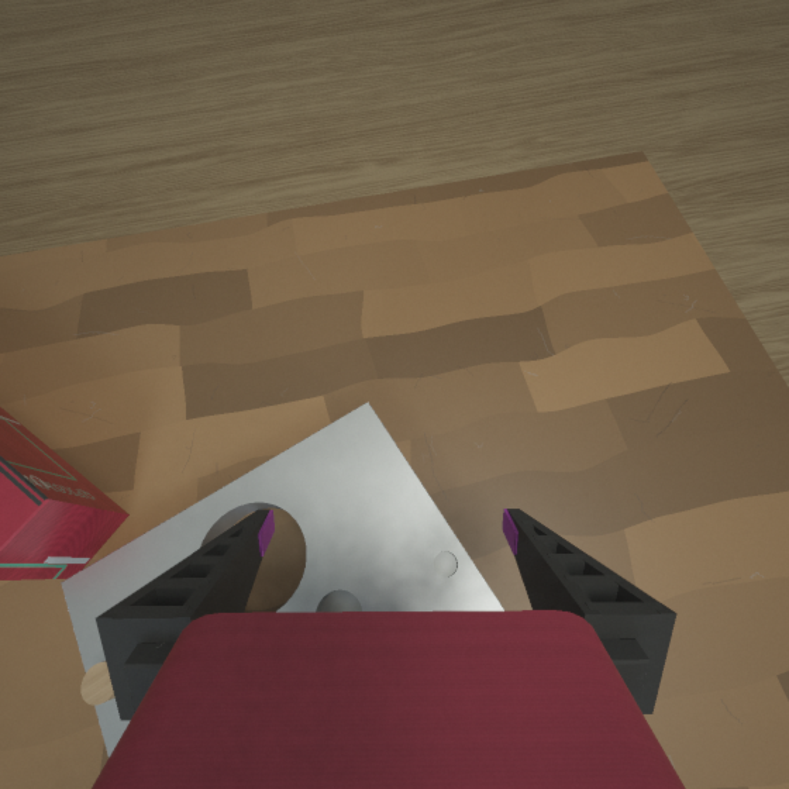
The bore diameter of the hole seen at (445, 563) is 0.4 inches.
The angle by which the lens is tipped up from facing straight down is 23°.
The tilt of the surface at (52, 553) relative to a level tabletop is 90°.
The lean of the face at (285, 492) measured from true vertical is 90°.
